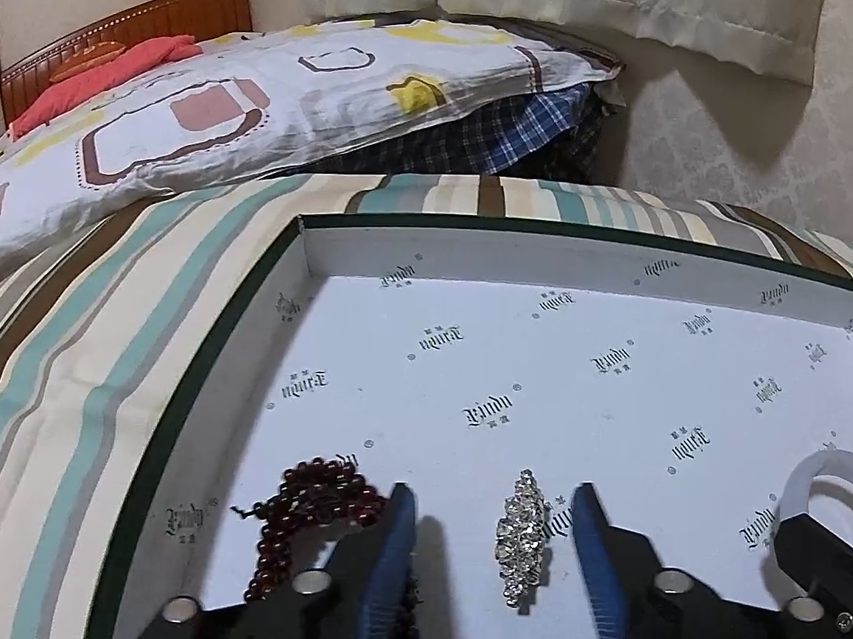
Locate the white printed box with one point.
(569, 237)

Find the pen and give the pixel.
This photo doesn't show any pen.

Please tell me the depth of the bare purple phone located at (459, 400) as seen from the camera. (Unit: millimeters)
I'd need a view that shows the bare purple phone, and this one doesn't.

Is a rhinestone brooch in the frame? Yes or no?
Yes.

